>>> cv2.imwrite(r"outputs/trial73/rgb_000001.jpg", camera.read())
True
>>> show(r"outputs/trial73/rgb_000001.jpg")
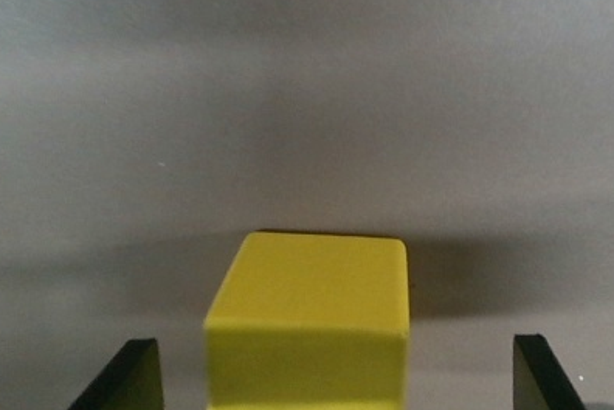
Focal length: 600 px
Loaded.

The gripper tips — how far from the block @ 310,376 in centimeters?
about 1.6 cm

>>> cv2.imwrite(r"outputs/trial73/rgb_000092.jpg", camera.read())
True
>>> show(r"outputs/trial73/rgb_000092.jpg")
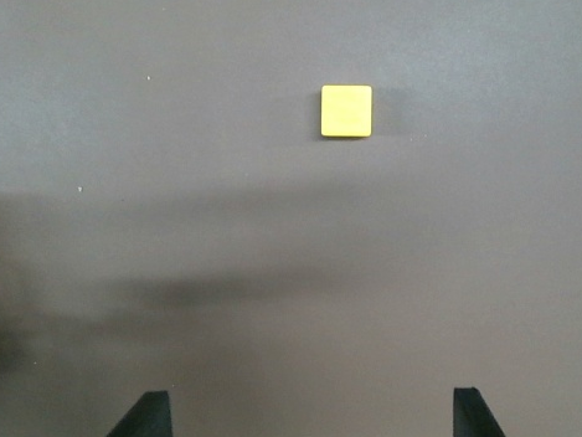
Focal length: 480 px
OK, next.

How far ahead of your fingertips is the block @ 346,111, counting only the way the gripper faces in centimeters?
about 33.6 cm

